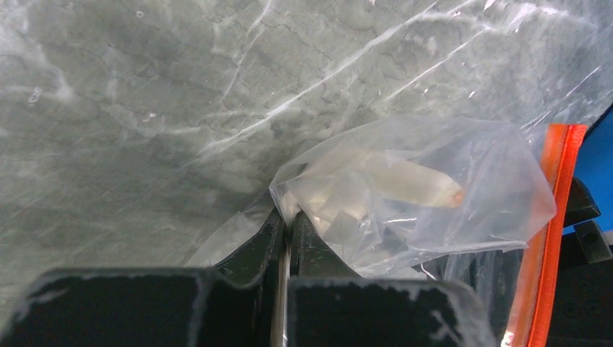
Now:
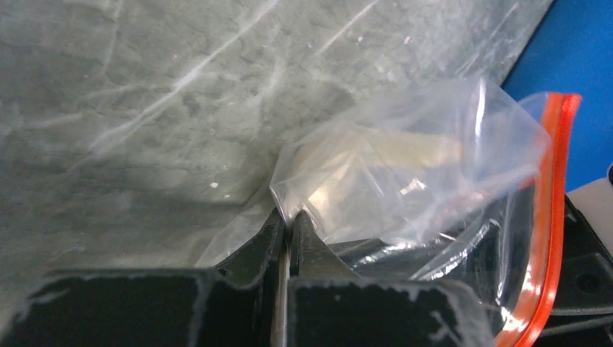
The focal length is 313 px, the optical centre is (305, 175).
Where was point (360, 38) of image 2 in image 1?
[426, 90]
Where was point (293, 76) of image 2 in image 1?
[361, 116]
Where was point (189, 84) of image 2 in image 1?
[278, 115]
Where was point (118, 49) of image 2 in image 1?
[235, 85]
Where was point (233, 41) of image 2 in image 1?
[317, 85]
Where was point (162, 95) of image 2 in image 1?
[257, 120]
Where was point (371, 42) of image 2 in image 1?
[435, 93]
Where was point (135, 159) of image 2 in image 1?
[227, 166]
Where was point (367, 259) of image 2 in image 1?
hidden
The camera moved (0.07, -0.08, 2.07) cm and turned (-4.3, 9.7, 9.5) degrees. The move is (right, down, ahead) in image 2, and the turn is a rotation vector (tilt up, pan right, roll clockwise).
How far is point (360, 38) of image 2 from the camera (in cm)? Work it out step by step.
Match in image 1: (426, 90)
Lens distortion: small
Without the rotation = (426, 90) rotated by (4.3, -9.7, -9.5) degrees = (354, 54)
Disparity in y = 54 - 38 = 16 px
Pixels from centre = 54 - 175 = -121 px
Depth = (focal length × move down - pixels from centre × move ahead) / disparity = (313 × (-0.08) - (-121) × 2.07) / 16 = (-25.04 - (-250.47)) / 16 = 225.43 / 16 = 14.1 cm
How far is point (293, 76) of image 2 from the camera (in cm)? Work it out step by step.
Match in image 1: (361, 116)
Lens distortion: small
Without the rotation = (361, 116) rotated by (4.3, -9.7, -9.5) degrees = (296, 88)
Disparity in y = 88 - 76 = 12 px
Pixels from centre = 88 - 175 = -87 px
Depth = (focal length × move down - pixels from centre × move ahead) / disparity = (313 × (-0.08) - (-87) × 2.07) / 12 = (-25.04 - (-180.09)) / 12 = 155.05 / 12 = 12.9 cm
